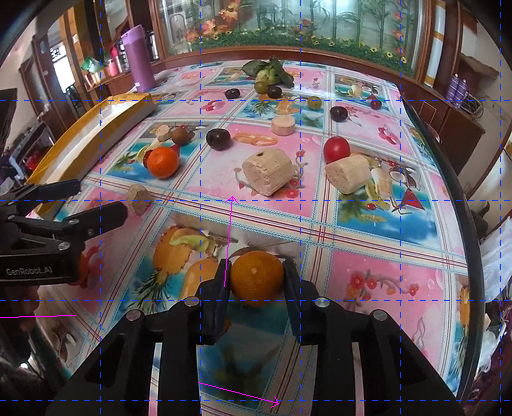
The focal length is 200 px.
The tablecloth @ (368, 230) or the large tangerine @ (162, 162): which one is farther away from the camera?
large tangerine
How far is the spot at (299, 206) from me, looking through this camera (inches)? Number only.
6.6
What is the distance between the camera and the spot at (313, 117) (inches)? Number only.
10.2
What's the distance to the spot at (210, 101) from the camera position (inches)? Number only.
12.2
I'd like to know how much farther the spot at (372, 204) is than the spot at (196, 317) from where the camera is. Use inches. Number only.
3.7
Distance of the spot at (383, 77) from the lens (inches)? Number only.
30.5
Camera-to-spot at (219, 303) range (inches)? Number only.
3.2
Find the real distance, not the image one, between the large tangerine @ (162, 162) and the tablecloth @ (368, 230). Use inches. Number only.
8.0
